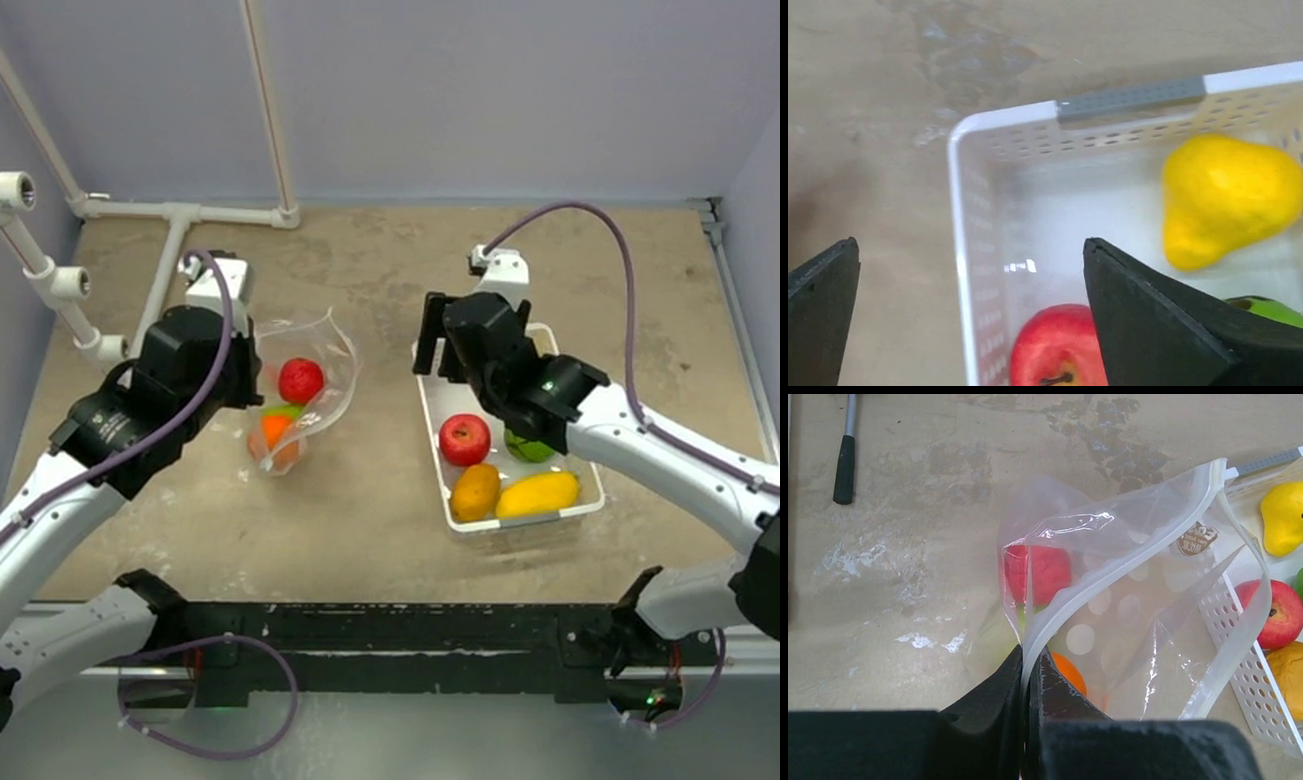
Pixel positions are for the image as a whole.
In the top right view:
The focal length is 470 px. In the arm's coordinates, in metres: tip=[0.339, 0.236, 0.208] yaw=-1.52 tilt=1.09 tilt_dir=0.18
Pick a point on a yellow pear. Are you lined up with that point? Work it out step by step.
Yellow pear: at (1228, 196)
Going straight down, the gripper lands at: (1038, 282)
Offset right in the image ≈ 0.111 m
Offset up in the image ≈ 0.040 m
Image right, in the arm's axes = (cos(yaw), sin(yaw)) = (cos(-1.52), sin(-1.52)) = (0.051, -0.999)
Image up, in the arm's axes = (-sin(yaw), cos(yaw)) = (0.999, 0.051)
Move = offset right * image right + offset up * image up = 0.111 * (0.051, -0.999) + 0.040 * (0.999, 0.051) = (0.046, -0.109) m
New position = tip + move = (0.339, 0.236) + (0.046, -0.109) = (0.385, 0.127) m
Distance to move = sqrt(0.046^2 + (-0.109)^2) = 0.118 m
Lined up (within 0.02 m)? 0.118 >= 0.02, so no
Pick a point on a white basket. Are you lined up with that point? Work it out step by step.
White basket: at (986, 121)
Going straight down, the gripper lands at: (1038, 282)
Offset right in the image ≈ -0.017 m
Offset up in the image ≈ 0.087 m
Image right, in the arm's axes = (cos(yaw), sin(yaw)) = (cos(-1.52), sin(-1.52)) = (0.051, -0.999)
Image up, in the arm's axes = (-sin(yaw), cos(yaw)) = (0.999, 0.051)
Move = offset right * image right + offset up * image up = -0.017 * (0.051, -0.999) + 0.087 * (0.999, 0.051) = (0.086, 0.021) m
New position = tip + move = (0.339, 0.236) + (0.086, 0.021) = (0.425, 0.257) m
Distance to move = sqrt(0.086^2 + 0.021^2) = 0.089 m
Lined up (within 0.02 m)? 0.089 >= 0.02, so no
